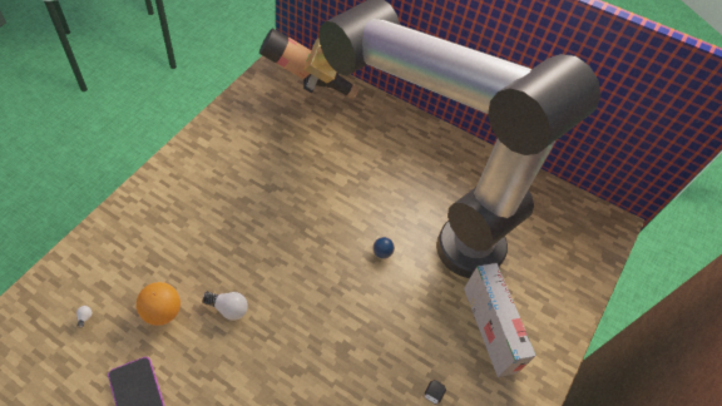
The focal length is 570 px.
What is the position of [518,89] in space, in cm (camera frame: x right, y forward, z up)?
(20.6, 78.9, 14.9)

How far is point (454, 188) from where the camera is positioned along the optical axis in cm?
125.1

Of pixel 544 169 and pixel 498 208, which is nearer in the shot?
pixel 498 208

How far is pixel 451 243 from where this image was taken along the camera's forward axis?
1.129 metres

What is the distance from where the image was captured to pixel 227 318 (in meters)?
1.003

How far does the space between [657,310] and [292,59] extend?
1.019 meters

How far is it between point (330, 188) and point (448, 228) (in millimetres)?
259

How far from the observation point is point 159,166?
120.2cm

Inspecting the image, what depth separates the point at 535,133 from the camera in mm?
804

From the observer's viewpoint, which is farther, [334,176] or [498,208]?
[334,176]

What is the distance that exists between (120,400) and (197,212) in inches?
15.63

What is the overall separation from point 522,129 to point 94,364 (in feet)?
2.598

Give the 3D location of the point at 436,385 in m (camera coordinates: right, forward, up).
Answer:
(0.130, 0.986, -0.314)

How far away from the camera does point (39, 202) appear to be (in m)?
1.974

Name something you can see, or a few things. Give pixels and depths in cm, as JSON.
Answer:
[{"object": "plug", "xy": [435, 391], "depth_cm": 97.9}, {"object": "bottle", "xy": [298, 60], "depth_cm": 122.1}, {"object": "ball", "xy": [384, 247], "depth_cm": 110.1}]

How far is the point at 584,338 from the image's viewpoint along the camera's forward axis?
3.554 ft

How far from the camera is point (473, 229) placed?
1024mm
